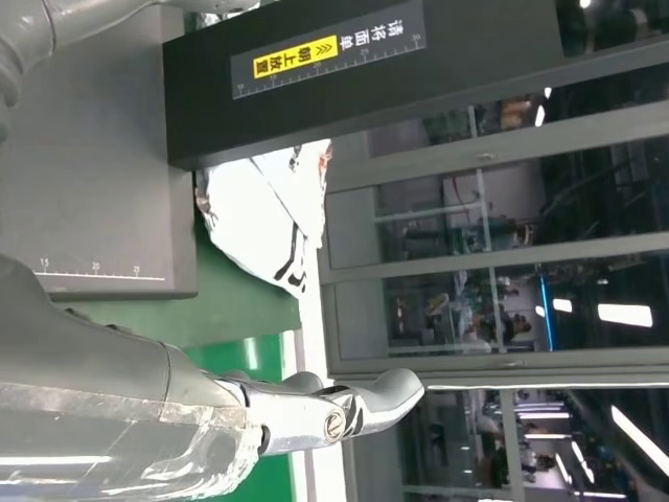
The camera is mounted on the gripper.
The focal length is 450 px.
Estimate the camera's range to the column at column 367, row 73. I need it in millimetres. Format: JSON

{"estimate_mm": 433}

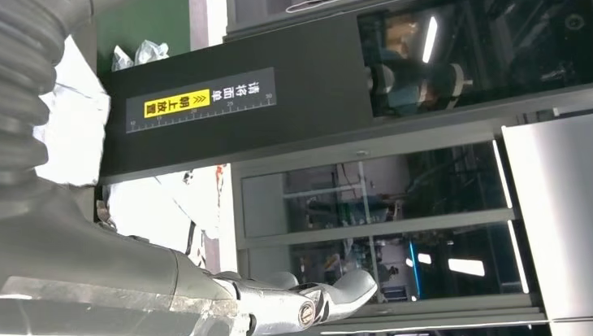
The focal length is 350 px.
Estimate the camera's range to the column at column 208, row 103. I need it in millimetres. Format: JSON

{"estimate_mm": 431}

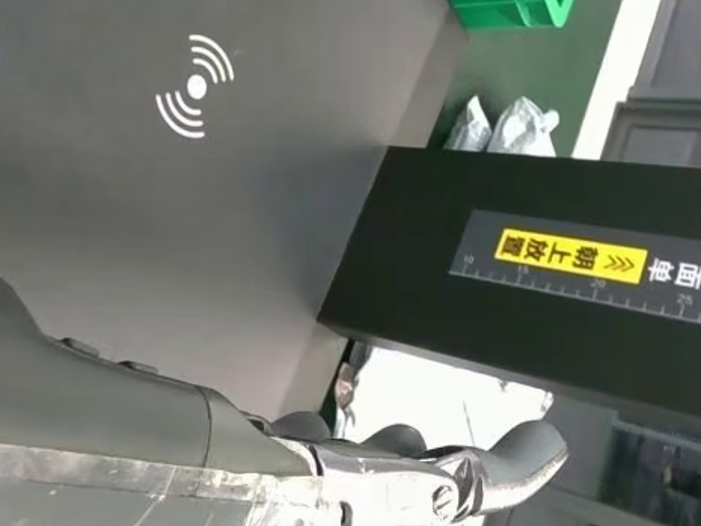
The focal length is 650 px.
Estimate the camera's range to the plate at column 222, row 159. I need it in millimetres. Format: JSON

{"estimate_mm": 389}

